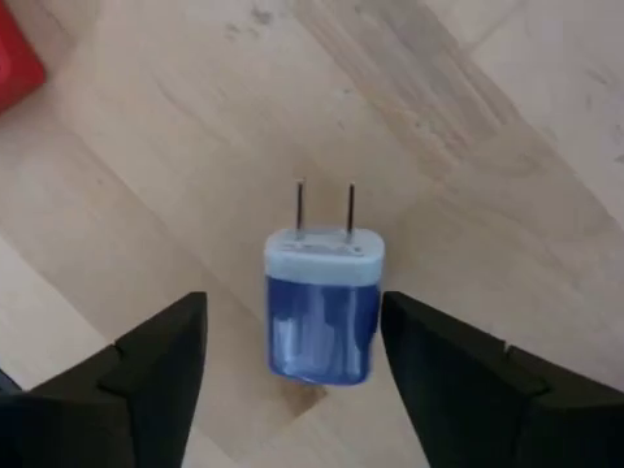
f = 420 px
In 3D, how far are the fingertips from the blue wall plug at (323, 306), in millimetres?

15 mm.

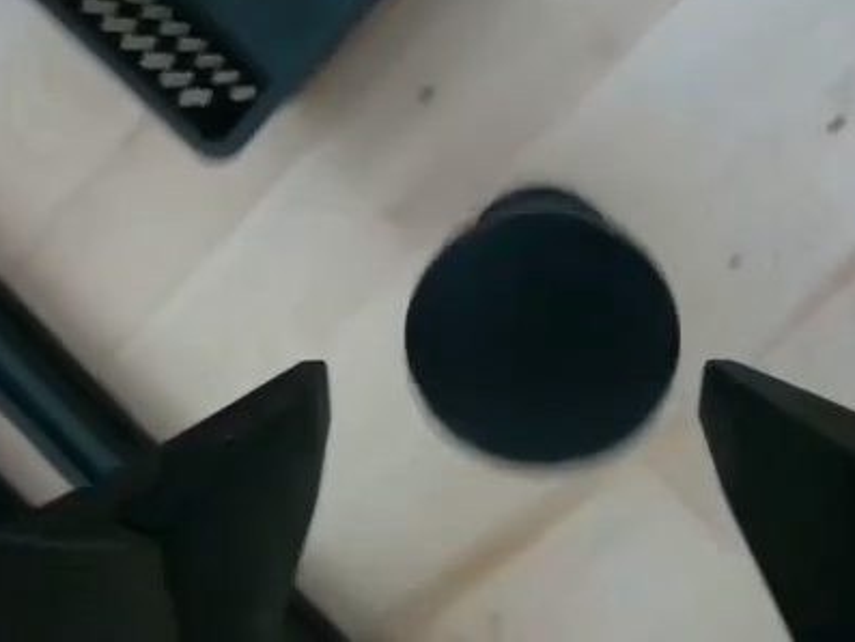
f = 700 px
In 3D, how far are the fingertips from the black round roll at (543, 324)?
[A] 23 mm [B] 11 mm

B

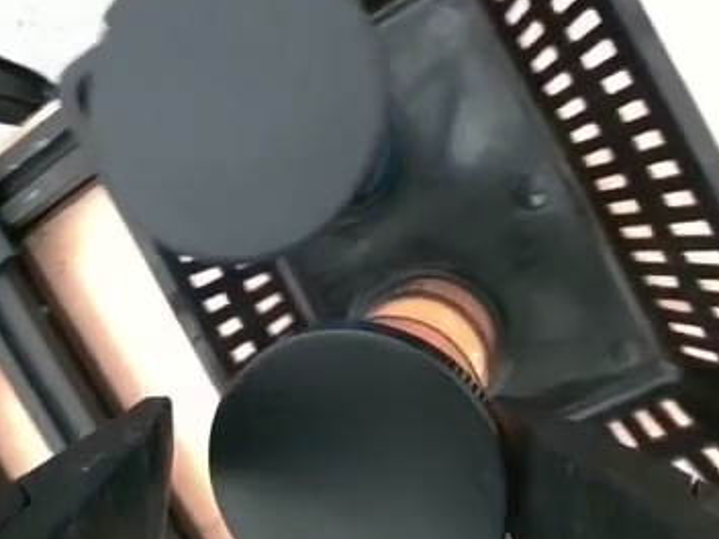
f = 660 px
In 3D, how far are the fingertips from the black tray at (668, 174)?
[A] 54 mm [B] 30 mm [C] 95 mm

C

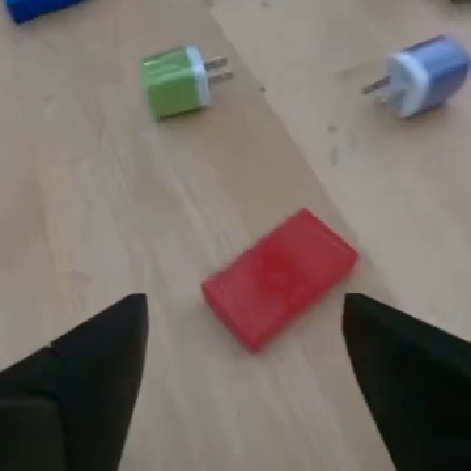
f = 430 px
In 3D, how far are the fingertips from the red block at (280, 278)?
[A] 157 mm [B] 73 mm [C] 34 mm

B

